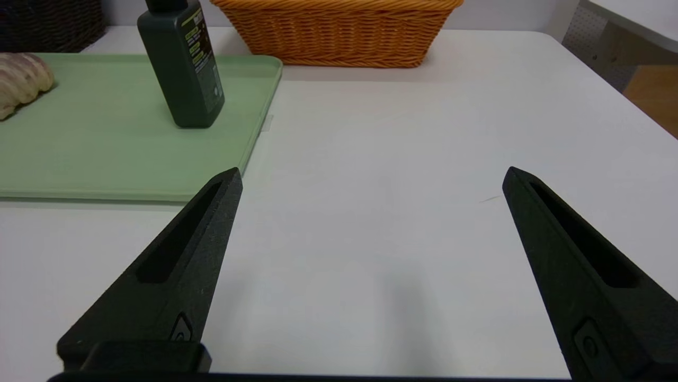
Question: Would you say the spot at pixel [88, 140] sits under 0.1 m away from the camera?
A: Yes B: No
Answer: B

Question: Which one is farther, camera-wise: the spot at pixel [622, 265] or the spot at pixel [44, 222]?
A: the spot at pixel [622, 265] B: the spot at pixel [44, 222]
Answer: B

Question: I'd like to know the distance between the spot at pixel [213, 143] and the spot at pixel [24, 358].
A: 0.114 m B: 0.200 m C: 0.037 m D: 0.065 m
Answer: B

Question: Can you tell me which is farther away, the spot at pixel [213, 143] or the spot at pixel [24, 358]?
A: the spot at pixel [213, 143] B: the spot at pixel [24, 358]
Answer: A

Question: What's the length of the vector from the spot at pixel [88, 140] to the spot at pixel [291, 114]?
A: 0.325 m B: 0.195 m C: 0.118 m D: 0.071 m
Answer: B

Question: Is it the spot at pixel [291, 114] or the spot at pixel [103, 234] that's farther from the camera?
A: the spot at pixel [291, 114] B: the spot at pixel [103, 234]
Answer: A

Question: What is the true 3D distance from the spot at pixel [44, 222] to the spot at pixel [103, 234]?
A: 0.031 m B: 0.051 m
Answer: B

